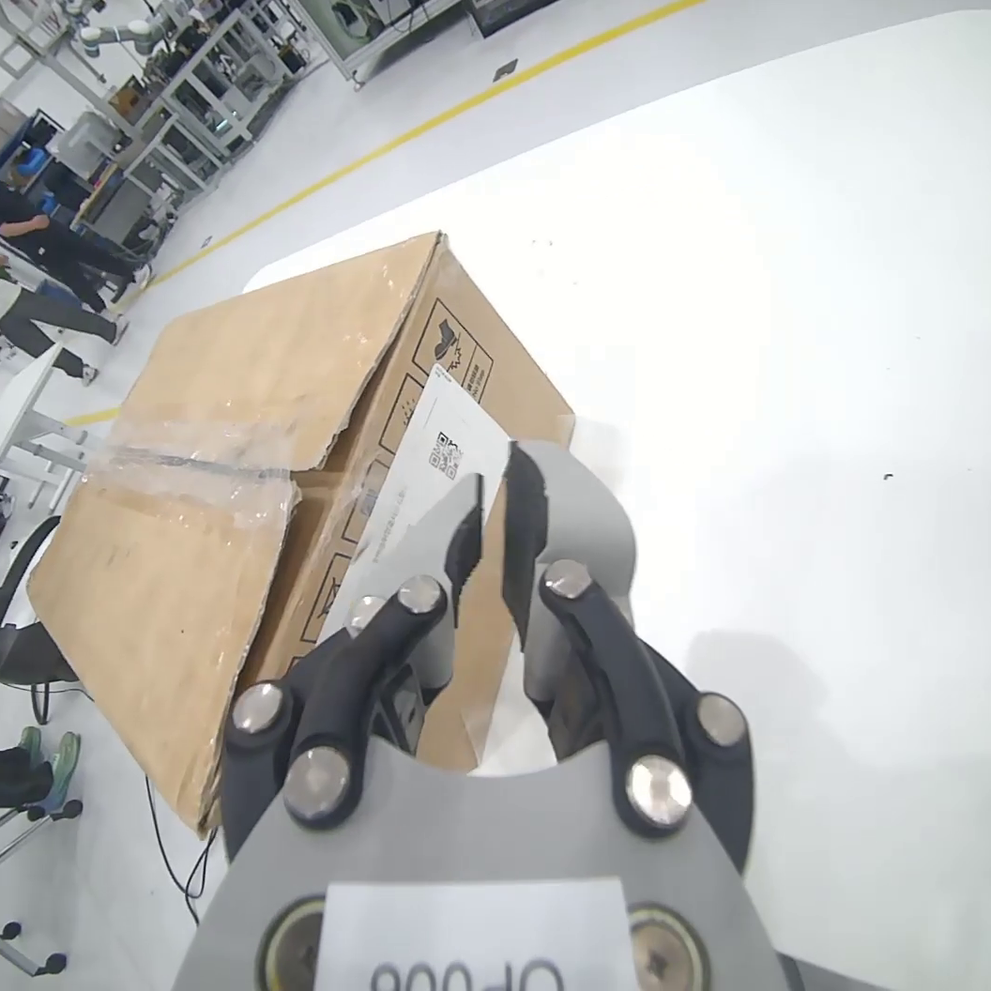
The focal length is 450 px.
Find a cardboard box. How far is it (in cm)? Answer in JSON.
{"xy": [196, 562], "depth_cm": 19.2}
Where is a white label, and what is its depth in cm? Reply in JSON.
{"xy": [450, 438], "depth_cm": 21.4}
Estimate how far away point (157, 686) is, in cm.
17.4
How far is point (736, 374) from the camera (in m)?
0.269
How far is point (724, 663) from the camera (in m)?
0.216
